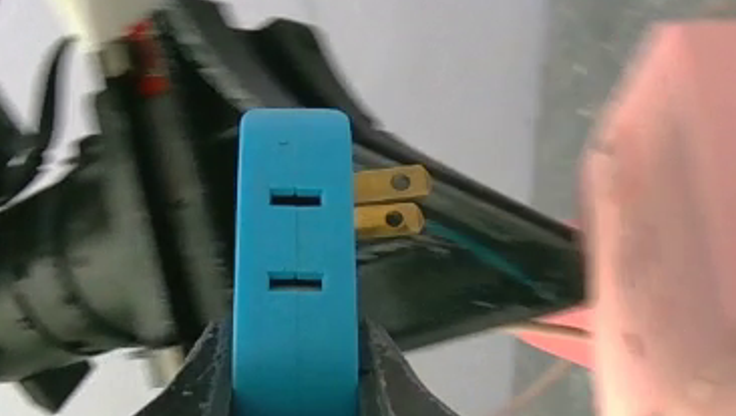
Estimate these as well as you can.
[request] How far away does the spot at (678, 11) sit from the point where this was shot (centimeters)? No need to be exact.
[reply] 35cm.
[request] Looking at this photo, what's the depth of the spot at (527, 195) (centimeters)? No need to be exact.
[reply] 57cm.
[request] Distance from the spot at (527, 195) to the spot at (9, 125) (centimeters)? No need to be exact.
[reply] 38cm.
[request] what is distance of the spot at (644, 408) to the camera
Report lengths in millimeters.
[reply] 153mm.
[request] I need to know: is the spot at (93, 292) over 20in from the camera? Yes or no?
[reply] No.
